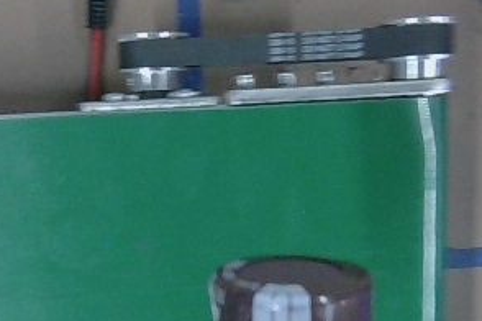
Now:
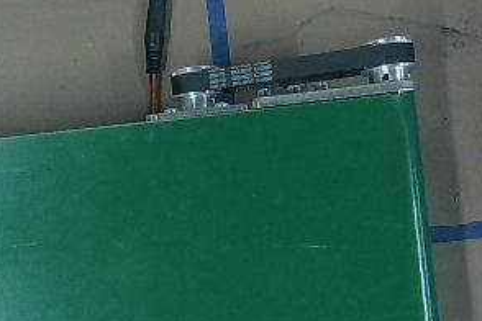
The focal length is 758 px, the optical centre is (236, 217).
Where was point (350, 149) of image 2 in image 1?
[355, 168]
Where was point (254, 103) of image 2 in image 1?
[233, 98]
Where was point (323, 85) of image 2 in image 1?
[328, 78]
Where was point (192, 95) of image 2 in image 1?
[147, 72]
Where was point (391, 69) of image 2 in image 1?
[418, 62]
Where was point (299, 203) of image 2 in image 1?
[281, 236]
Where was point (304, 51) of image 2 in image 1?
[298, 12]
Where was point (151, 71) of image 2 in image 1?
[93, 26]
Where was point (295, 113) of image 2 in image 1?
[287, 115]
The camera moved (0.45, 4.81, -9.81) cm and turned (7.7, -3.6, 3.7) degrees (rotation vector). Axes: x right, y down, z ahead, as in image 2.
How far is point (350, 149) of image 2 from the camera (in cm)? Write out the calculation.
In image 1: (355, 168)
Lens distortion: small
Without the rotation = (355, 168) rotated by (-7.7, 3.6, -3.7) degrees = (404, 261)
Shift in y = 261 − 149 = 112 px
Pixels from centre = 261 − 217 = 44 px
Depth = (focal length × move down − pixels from centre × move ahead) / shift = (758 × 4.81 − 44 × (-9.81)) / 112 = (3645.98 − (-431.64)) / 112 = 4077.62 / 112 = 36.4 cm
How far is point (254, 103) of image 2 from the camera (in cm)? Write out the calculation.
In image 1: (233, 98)
Lens distortion: small
Without the rotation = (233, 98) rotated by (-7.7, 3.6, -3.7) degrees = (276, 200)
Shift in y = 200 − 103 = 97 px
Pixels from centre = 200 − 217 = -17 px
Depth = (focal length × move down − pixels from centre × move ahead) / shift = (758 × 4.81 − (-17) × (-9.81)) / 97 = (3645.98 − 166.77) / 97 = 3479.21 / 97 = 35.9 cm
